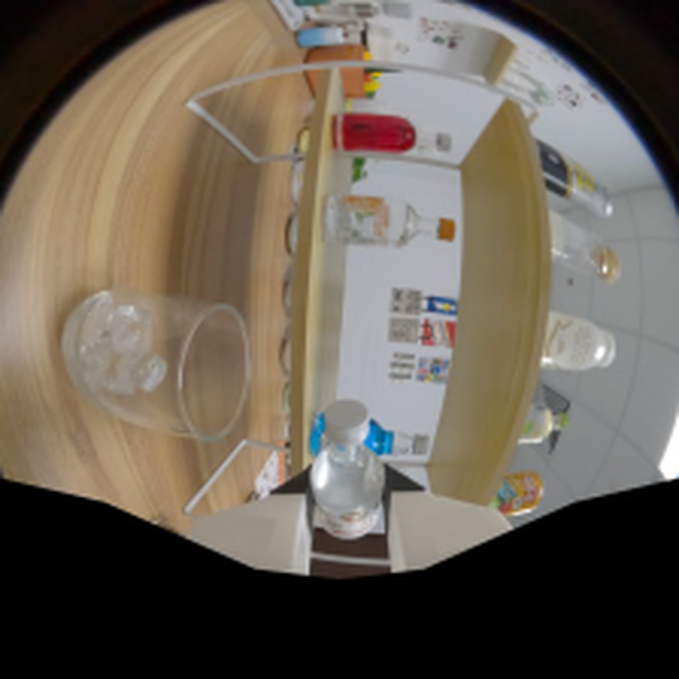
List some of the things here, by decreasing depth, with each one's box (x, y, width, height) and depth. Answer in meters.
1. orange can: [491, 470, 52, 45], 0.196 m
2. red bottle: [333, 112, 82, 43], 0.158 m
3. ice cube: [112, 306, 40, 52], 0.086 m
4. ice cube: [106, 358, 30, 36], 0.082 m
5. ice cube: [133, 355, 34, 36], 0.080 m
6. clear glass cup: [61, 291, 191, 152], 0.080 m

